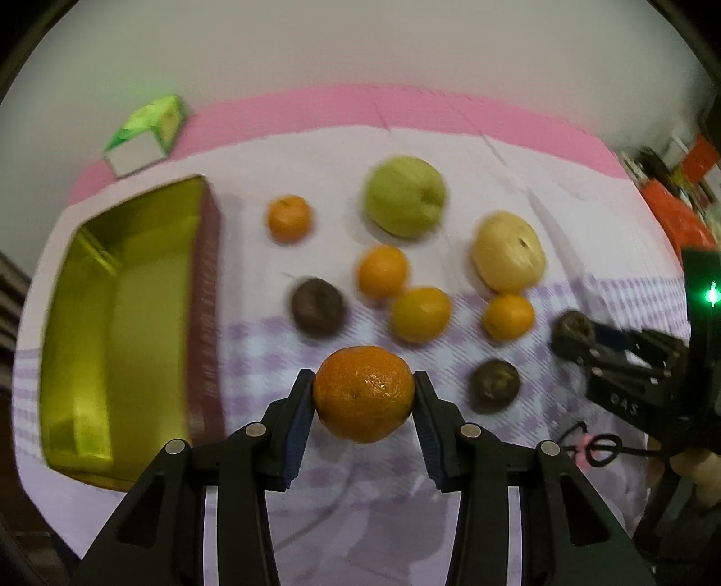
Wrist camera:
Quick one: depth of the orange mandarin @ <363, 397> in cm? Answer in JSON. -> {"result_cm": 9.7}
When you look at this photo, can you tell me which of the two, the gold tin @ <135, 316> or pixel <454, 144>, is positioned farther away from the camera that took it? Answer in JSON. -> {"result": "pixel <454, 144>"}
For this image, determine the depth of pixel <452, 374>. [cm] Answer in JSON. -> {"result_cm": 18.1}
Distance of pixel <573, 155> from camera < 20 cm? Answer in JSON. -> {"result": false}
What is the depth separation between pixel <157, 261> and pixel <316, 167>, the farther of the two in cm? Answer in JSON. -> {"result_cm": 6.0}
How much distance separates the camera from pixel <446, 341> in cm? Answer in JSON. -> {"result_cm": 19.1}
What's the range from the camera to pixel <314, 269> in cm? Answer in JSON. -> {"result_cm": 20.9}
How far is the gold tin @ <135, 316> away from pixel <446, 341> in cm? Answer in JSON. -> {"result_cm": 25.5}
